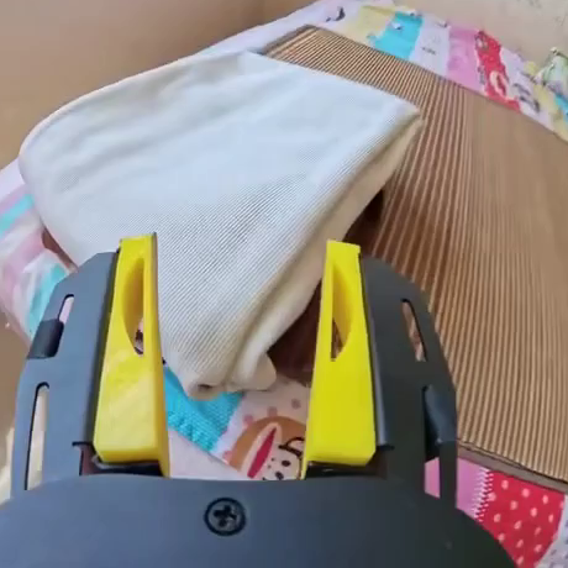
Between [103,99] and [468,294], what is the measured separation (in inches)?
20.72

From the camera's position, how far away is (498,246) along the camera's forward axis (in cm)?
50.9

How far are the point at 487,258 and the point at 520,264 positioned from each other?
0.233ft

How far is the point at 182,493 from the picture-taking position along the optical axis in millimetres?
51

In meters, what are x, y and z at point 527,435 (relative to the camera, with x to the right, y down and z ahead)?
(0.298, 0.188, 0.351)

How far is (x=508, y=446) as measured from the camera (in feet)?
1.12

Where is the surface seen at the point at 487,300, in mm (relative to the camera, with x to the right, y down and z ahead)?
(284, 28, 448)

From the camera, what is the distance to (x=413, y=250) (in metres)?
0.47

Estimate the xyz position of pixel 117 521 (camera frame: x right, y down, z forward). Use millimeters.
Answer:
(-25, 40, 46)

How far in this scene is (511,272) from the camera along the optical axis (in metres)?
0.48

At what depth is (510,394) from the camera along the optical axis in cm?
37.6

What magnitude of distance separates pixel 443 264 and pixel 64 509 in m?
0.50

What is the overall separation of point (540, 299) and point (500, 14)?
1482 millimetres

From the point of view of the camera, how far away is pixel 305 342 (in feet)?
1.23

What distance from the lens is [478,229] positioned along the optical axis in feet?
1.72

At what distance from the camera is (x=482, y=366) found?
0.39 metres
